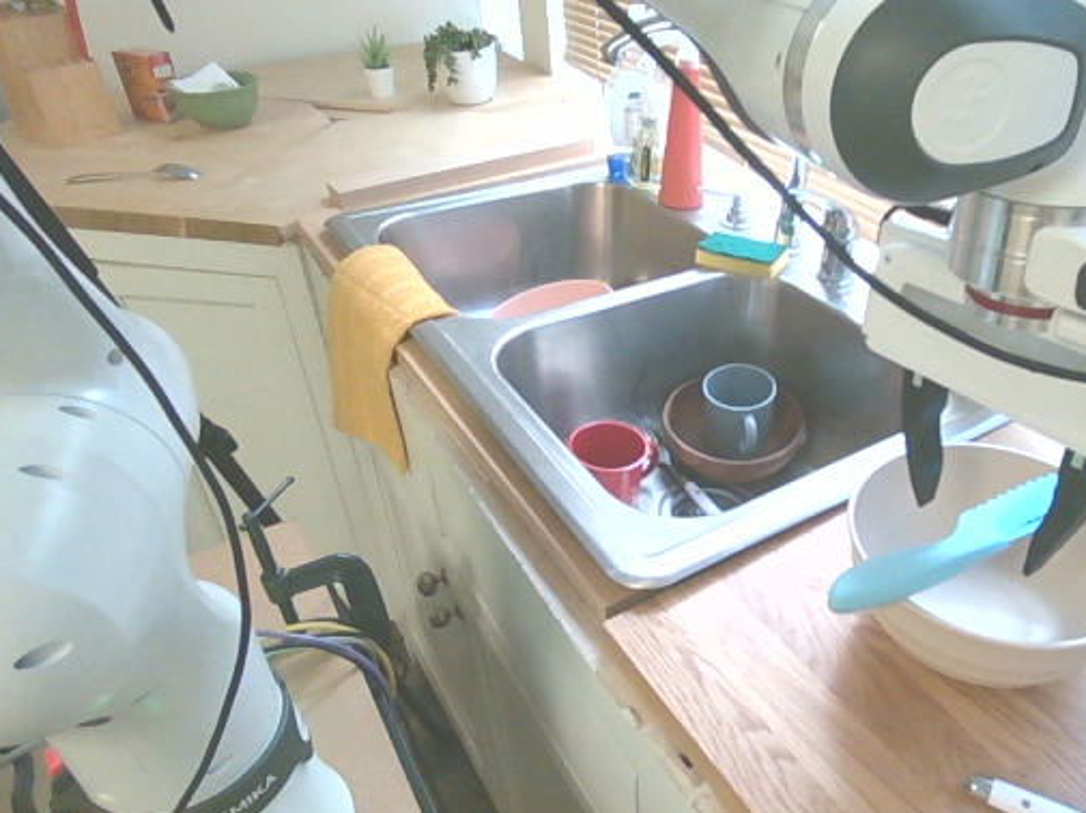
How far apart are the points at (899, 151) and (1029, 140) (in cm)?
5.2
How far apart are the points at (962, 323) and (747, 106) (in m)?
0.164
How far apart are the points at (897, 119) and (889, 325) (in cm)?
20.3
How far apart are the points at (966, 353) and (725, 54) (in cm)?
20.4
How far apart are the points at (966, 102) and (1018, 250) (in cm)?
9.7
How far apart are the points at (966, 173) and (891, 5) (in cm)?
7.0
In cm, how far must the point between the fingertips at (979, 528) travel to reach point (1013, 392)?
11.2
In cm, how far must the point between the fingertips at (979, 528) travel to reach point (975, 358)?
12.1
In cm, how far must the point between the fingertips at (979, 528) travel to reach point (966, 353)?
12.2
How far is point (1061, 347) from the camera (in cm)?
41.8
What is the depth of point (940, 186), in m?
0.341
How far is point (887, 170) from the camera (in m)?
0.335
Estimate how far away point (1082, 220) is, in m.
0.375
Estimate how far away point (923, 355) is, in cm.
49.2
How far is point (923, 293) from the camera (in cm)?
48.0
